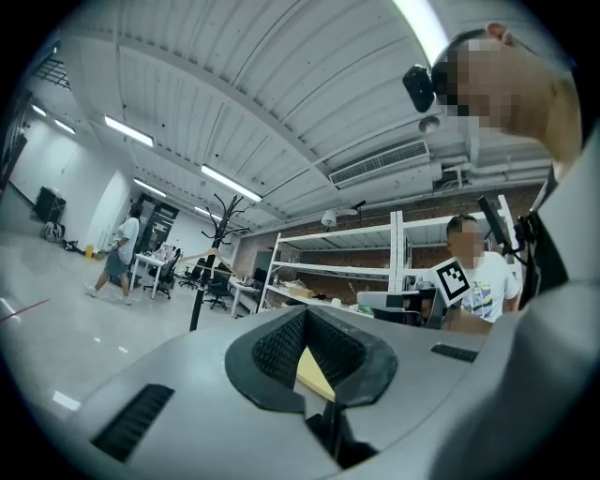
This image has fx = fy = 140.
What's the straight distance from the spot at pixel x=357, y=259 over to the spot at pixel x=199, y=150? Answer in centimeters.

The distance is about 334 centimetres.

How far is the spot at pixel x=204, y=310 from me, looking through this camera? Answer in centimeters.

Looks like 264 centimetres.

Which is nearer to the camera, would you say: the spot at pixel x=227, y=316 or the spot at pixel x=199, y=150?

I'd say the spot at pixel x=199, y=150.

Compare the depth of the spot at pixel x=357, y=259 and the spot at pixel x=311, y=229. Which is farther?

That's the spot at pixel x=311, y=229.

